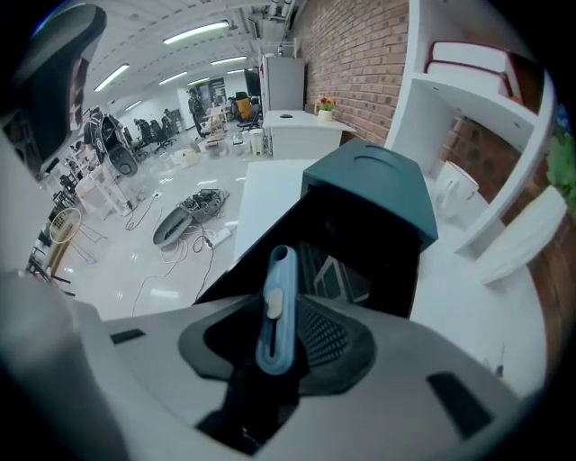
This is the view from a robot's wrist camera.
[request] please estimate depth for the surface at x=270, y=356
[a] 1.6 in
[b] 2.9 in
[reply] b
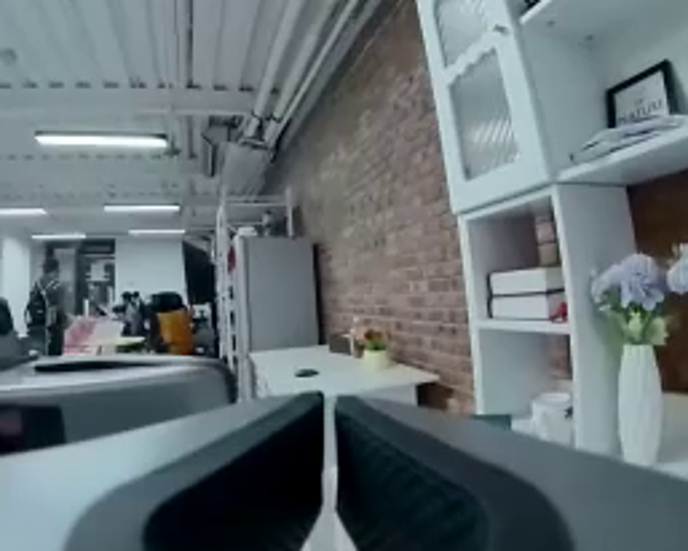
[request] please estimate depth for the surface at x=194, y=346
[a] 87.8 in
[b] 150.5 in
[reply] b
